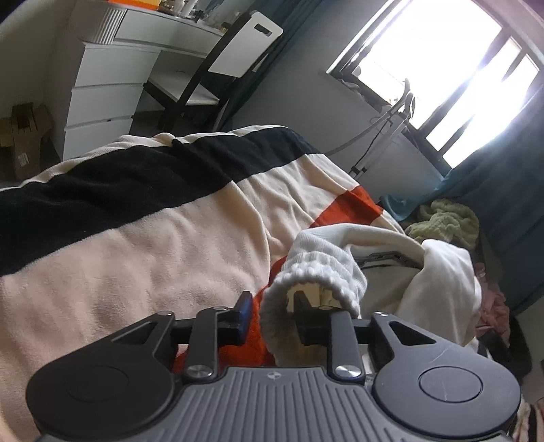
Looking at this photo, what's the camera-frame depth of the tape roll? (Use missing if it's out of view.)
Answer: missing
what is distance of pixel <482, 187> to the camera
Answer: 118.7 cm
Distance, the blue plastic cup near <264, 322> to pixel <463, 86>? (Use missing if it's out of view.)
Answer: missing
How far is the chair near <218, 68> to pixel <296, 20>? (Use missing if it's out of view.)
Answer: 86.2 cm
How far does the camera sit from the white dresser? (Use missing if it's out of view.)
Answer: 65.1 cm
